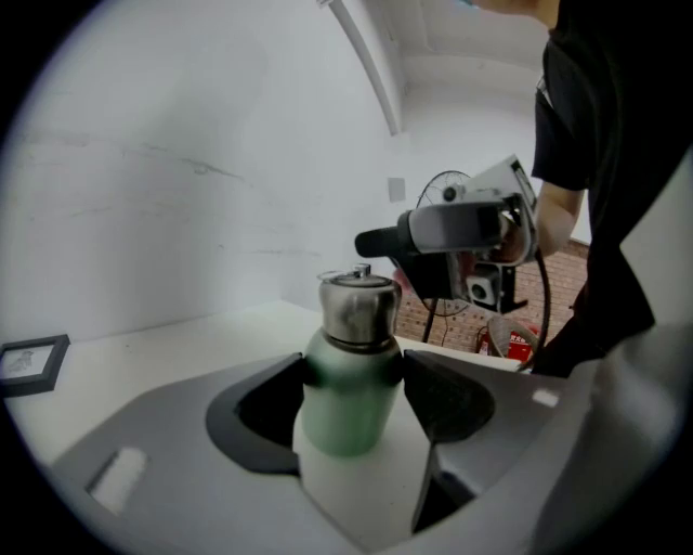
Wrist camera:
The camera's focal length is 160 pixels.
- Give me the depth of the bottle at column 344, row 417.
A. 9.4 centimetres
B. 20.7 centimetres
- A. 9.4 centimetres
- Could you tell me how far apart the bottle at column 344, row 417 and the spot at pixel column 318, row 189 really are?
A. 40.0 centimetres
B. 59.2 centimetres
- B. 59.2 centimetres
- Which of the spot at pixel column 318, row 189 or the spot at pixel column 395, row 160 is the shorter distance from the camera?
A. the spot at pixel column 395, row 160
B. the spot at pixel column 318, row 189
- B. the spot at pixel column 318, row 189
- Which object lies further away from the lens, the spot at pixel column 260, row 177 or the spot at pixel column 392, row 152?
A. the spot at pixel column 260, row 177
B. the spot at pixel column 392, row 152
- B. the spot at pixel column 392, row 152
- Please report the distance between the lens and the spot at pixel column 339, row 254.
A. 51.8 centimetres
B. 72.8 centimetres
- B. 72.8 centimetres
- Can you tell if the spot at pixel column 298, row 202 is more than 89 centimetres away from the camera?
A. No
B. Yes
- A. No
